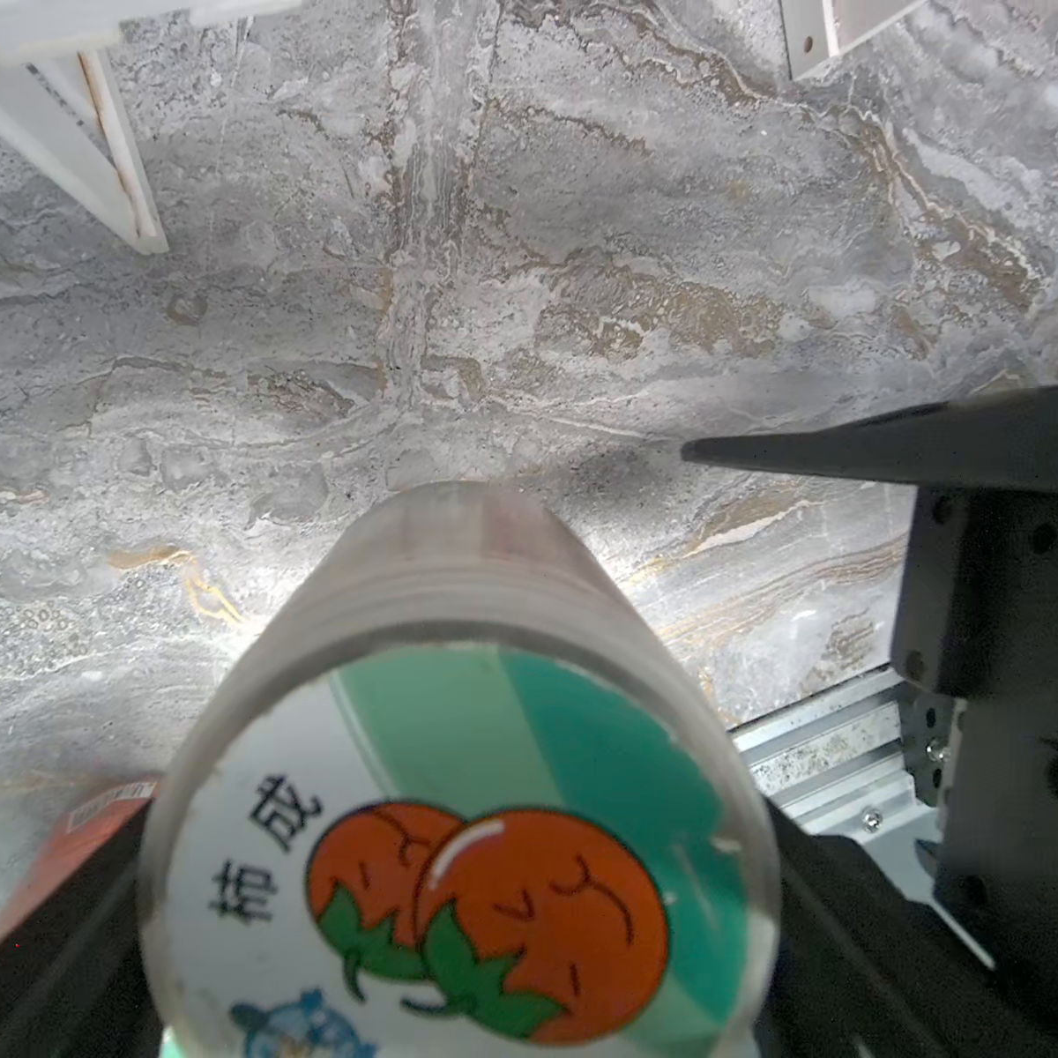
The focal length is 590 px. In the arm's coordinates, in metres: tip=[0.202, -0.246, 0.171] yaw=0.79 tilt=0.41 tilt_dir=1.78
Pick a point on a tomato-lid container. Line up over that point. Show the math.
Tomato-lid container: pixel (462, 846)
Where the gripper would land: (459, 831)
Offset right in the picture ≈ -0.008 m
Offset up in the picture ≈ 0.021 m (measured parallel to the ground, though from here the point appears below the landing spot)
Picture right, in the arm's axes = (cos(yaw), sin(yaw)) = (cos(0.79), sin(0.79)) = (0.704, 0.710)
Picture up, in the arm's axes = (-sin(yaw), cos(yaw)) = (-0.710, 0.704)
Move = offset right * picture right + offset up * picture up = -0.008 * (0.704, 0.710) + 0.021 * (-0.710, 0.704) = (-0.021, 0.009) m
Target = tip + move = (0.202, -0.246) + (-0.021, 0.009) = (0.181, -0.237) m
Length of the move = sqrt((-0.021)^2 + 0.009^2) = 0.023 m
Lined up to begin with (within 0.02 m)? 0.023 >= 0.02, so no
